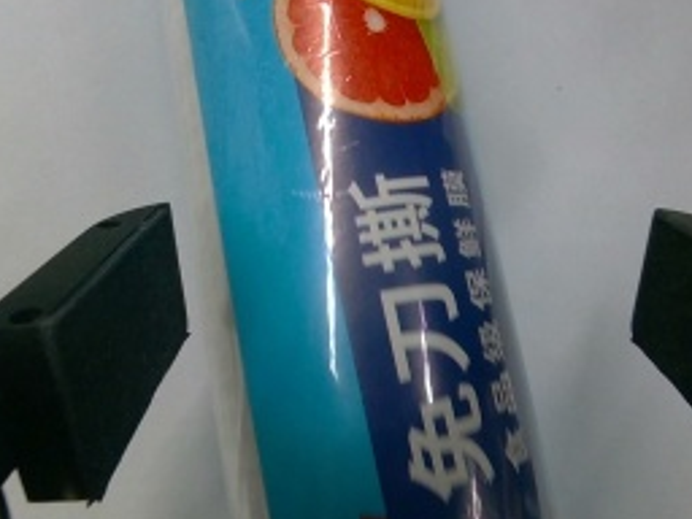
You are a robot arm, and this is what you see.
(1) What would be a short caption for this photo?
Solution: Cling film roll between gripper fingers
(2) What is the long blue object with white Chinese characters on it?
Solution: It is a packaged roll of food-grade cling film.
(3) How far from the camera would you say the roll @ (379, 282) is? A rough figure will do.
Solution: The camera is 9 cm from the roll @ (379, 282).
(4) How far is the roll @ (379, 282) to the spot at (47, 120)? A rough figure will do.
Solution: About 11 cm apart.
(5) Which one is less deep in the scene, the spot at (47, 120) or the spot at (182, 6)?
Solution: Should be the spot at (182, 6).
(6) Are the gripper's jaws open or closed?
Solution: Open
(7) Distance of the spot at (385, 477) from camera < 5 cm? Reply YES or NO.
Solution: NO
